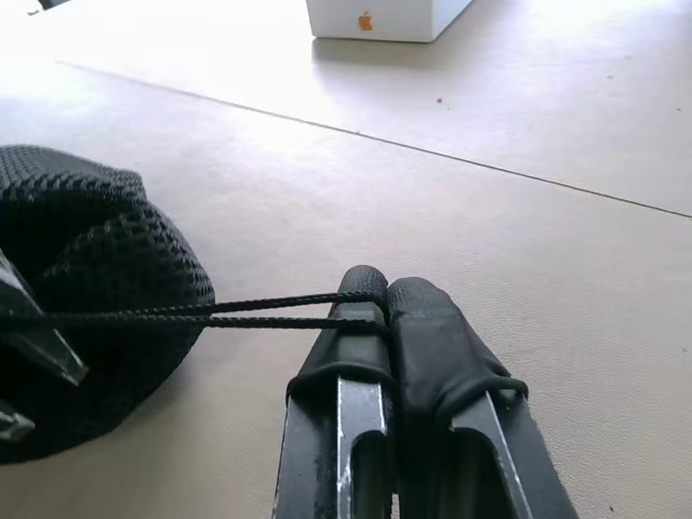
How much distance separates the camera from the point at (x=238, y=135) in mm? Approx. 250 mm.
How much distance separates the camera from the point at (x=215, y=186) in mm? Approx. 221 mm.
How much distance separates the camera from the point at (x=506, y=133) in mm? Approx. 206 mm.
How much distance separates the camera from the point at (x=171, y=90) in mm? Approx. 312 mm.
How much distance separates the camera from the phone box at (x=384, y=16) in mm? Approx. 287 mm.
How much distance separates the camera from the point at (x=417, y=210) in mm? Approx. 181 mm.
